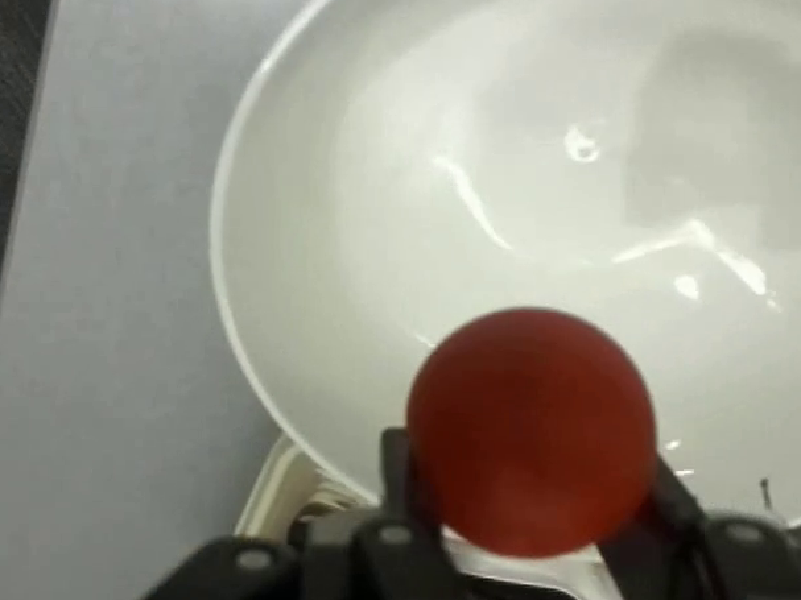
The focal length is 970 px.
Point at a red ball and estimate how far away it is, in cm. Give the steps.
Pixel: (527, 402)
Edge pixels: (502, 311), (562, 553)
Span in pixels = sqrt((562 - 502)^2 + (553 - 311)^2) = 249 px
Actual span ≈ 3.9 cm
Depth = focal length * actual span / span in pixels = 970 * 3.9 / 249 = 15.2 cm
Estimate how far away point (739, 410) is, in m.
0.27
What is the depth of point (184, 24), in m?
0.27
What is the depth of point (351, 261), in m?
0.27
